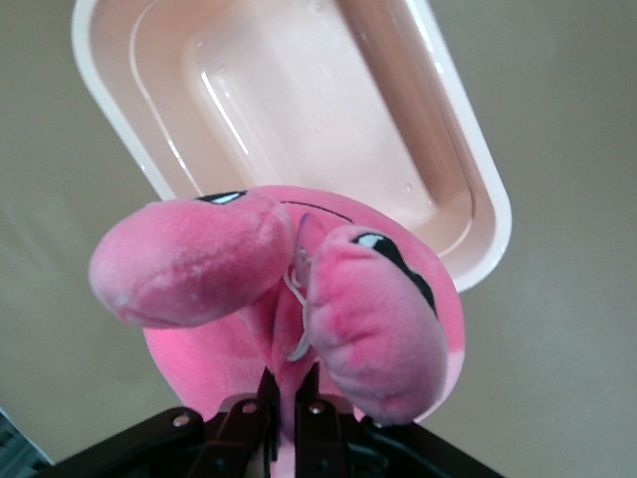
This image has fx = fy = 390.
Question: Compare the depth of the surface at (44, 169) and the surface at (162, 392); which is closer to the camera?
Answer: The surface at (44, 169).

Question: the depth at the surface at (488, 94), in m? No need to be exact.
Answer: 0.39 m.

Question: Let me check the distance from the surface at (44, 169) to the surface at (408, 101). Measure in m. No need to be exact.
Answer: 0.43 m.

